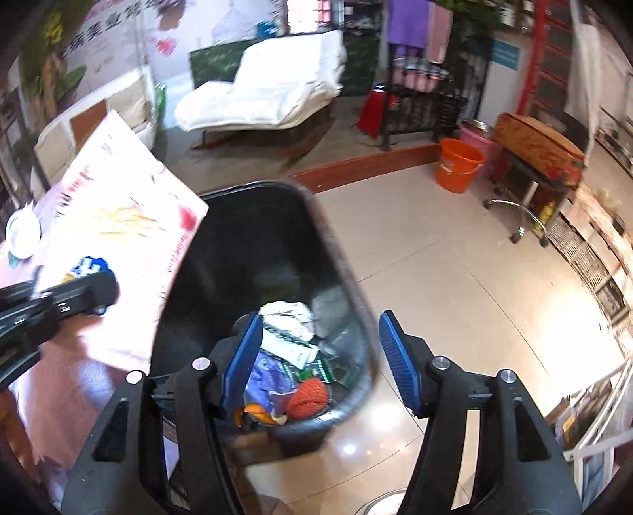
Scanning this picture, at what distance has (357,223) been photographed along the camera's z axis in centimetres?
112.0

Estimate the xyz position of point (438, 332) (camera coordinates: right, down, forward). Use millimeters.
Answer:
(416, 271, 769)

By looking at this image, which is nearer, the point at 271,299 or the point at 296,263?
the point at 296,263

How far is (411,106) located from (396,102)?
0.134 m

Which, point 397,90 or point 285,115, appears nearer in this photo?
point 285,115

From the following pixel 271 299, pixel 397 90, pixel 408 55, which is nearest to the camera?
pixel 271 299

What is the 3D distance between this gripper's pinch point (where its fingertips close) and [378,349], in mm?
62

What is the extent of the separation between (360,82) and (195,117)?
1.925 m

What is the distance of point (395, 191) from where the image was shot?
1284 millimetres

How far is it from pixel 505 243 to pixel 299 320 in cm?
121.5

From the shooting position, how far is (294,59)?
127.7cm

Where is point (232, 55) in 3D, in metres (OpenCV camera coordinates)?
(-0.754, -1.698, 1.431)

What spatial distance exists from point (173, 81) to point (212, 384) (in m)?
2.746

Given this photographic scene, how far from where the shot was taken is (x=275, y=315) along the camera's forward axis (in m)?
0.441

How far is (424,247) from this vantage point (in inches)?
40.33

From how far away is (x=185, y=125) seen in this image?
3.317ft

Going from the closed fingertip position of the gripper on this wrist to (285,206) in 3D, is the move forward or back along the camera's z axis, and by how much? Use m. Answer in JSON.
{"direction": "forward", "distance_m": 0.187}

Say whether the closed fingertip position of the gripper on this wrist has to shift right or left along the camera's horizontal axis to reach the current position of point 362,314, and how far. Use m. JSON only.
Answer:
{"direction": "right", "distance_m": 0.031}

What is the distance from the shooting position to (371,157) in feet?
4.173

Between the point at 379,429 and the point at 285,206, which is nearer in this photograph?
the point at 285,206

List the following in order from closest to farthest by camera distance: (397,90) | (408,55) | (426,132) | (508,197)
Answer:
(408,55) < (397,90) < (508,197) < (426,132)

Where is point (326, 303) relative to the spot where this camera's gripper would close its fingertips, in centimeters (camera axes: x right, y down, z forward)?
(0.6, 1.8, 15.3)

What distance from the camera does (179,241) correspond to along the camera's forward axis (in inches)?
5.75

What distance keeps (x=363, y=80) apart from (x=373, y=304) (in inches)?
95.34

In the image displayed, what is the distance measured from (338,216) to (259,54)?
142.1 centimetres

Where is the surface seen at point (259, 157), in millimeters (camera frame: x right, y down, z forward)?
(-342, -548, 1241)

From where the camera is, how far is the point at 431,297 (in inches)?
33.84
